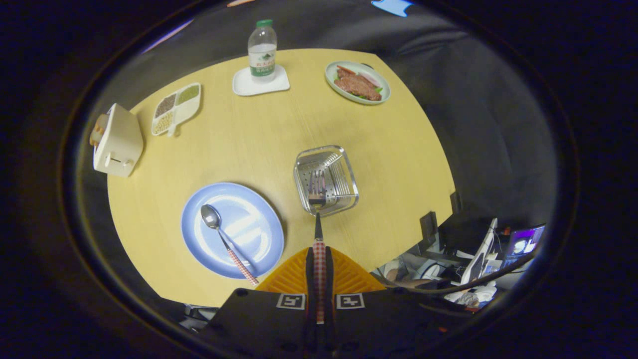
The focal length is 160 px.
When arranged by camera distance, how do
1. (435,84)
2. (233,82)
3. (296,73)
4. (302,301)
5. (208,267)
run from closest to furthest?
(302,301) < (208,267) < (233,82) < (296,73) < (435,84)

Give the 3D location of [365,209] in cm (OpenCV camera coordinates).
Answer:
(9.5, 5.7, 34.7)

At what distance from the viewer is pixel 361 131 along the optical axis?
0.370 m

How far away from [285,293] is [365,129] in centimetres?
40.0

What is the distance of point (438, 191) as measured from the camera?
41.1 cm

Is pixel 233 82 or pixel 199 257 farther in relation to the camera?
pixel 233 82

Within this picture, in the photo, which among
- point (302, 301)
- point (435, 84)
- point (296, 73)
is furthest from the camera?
point (435, 84)

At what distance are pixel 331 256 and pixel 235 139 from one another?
315mm

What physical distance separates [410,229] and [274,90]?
1.741 feet

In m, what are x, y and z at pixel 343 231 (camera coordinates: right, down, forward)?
(0.045, 0.108, 0.330)

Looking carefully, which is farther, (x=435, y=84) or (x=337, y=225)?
(x=435, y=84)

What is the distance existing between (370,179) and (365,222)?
0.111 metres

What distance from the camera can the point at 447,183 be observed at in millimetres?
425

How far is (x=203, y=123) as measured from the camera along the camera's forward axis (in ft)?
0.905

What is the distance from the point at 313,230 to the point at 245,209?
0.140 metres

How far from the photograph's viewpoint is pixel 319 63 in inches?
14.93

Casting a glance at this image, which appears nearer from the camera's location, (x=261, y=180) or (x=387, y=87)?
(x=261, y=180)

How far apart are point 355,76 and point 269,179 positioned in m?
0.412

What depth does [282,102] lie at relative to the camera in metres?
0.334

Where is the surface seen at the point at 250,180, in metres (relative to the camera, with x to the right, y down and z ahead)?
(-0.140, -0.013, 0.297)

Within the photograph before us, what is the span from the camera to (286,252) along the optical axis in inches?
11.63

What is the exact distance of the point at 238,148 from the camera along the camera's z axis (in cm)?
29.7

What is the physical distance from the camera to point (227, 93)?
0.972ft
